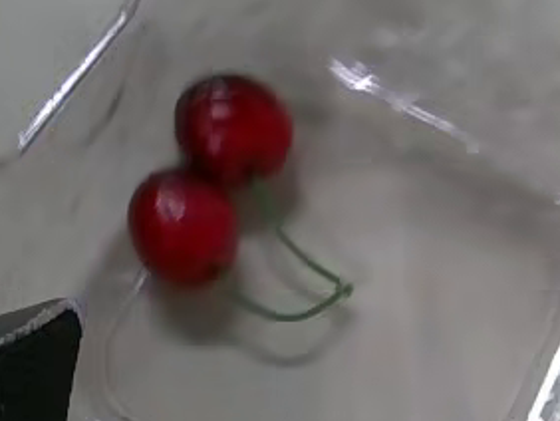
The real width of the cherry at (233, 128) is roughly 30 mm.
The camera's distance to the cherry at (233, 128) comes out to 203 mm.
